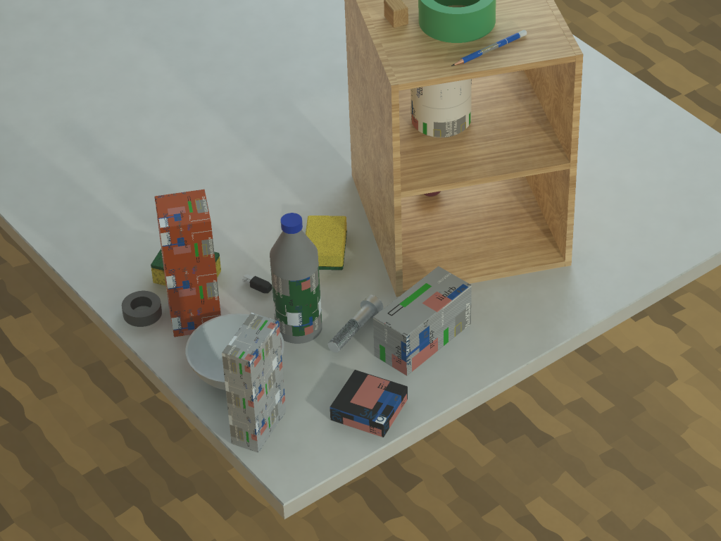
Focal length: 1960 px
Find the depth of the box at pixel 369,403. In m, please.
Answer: approx. 2.70m
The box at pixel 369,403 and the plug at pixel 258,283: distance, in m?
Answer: approx. 0.31m
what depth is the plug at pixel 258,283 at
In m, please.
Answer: approx. 2.91m
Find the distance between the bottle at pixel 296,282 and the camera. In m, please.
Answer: approx. 2.75m
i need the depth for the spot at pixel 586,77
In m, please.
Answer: approx. 3.28m
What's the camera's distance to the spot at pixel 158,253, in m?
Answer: approx. 2.93m
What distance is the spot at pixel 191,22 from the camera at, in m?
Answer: approx. 3.44m
